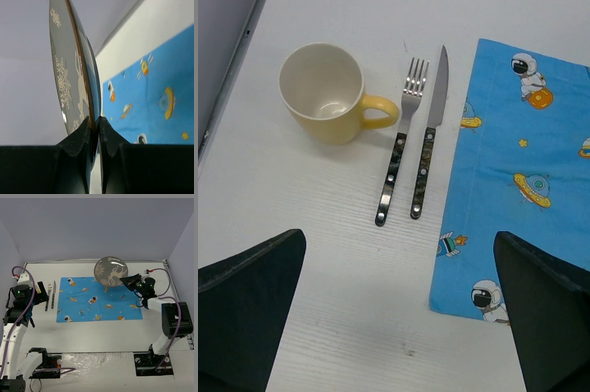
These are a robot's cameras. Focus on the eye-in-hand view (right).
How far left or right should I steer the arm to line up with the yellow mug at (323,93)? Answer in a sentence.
In the left-right direction, the yellow mug at (323,93) is displaced from the claw by 9.8 centimetres left.
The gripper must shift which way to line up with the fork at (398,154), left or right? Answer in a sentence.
Relative to the end effector, the fork at (398,154) falls on the left.
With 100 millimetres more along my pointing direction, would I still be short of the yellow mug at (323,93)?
yep
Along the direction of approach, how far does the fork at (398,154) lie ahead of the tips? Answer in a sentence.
Only counting the approach direction, the fork at (398,154) is forward of the fingertip plane by 20.6 centimetres.
